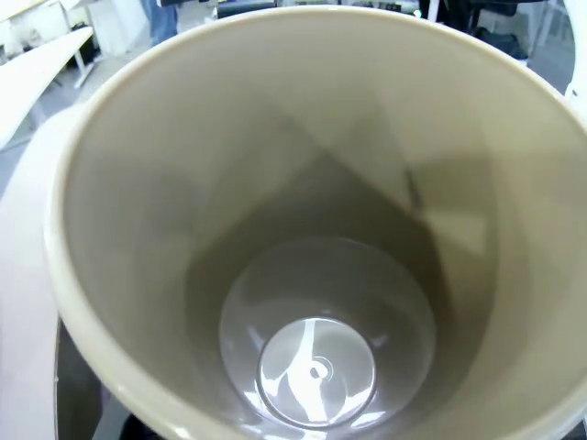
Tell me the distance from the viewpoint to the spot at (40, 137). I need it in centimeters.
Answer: The estimated depth of the spot at (40, 137) from the camera is 35.1 cm.
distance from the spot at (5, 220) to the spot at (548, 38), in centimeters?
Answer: Taking depth into account, the spot at (5, 220) and the spot at (548, 38) are 390.2 cm apart.
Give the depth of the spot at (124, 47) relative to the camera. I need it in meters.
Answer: Looking through the camera, the spot at (124, 47) is about 2.355 m away.
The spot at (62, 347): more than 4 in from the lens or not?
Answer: Yep.
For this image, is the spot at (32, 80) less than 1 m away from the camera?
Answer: Yep.
